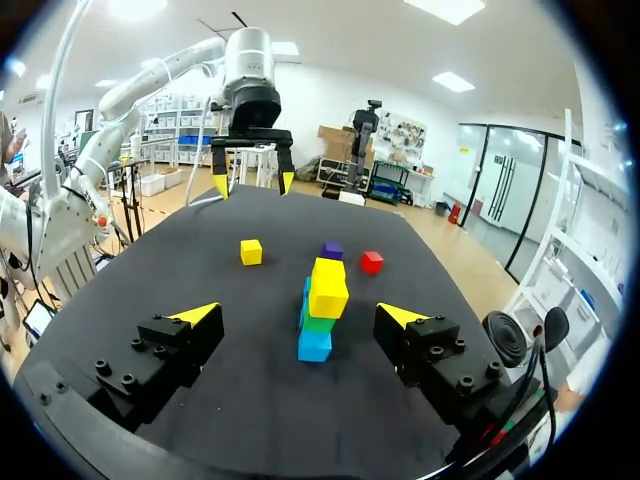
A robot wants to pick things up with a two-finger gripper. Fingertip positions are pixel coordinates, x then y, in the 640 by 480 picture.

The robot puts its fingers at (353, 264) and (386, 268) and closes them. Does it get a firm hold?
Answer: Yes

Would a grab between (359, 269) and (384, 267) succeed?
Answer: Yes

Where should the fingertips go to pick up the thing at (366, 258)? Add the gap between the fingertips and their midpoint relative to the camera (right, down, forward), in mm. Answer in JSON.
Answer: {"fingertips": [[354, 256], [386, 274]], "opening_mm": 73, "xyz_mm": [121, 62, 386]}

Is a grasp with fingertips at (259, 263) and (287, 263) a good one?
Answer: No

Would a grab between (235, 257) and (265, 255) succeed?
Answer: Yes

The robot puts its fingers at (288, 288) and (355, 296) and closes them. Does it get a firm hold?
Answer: Yes

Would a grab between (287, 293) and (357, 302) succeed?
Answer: Yes

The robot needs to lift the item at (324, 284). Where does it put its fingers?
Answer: [[296, 299], [347, 306]]

